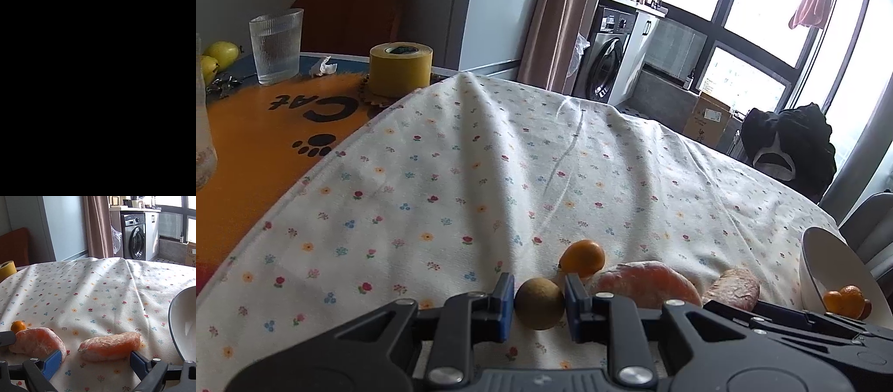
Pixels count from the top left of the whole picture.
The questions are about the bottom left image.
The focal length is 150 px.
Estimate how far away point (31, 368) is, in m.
0.08
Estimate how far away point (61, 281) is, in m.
0.34
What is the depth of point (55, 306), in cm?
25.9
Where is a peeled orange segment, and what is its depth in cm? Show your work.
Pixel: (110, 349)
Edge pixels: (79, 353), (142, 342)
Apparent size = sqrt((142 - 79)**2 + (353 - 342)**2) = 64 px
Physical size ~ 7.3 cm
Distance from the camera = focal length * physical size / apparent size = 150 * 7.3 / 64 = 17.1 cm
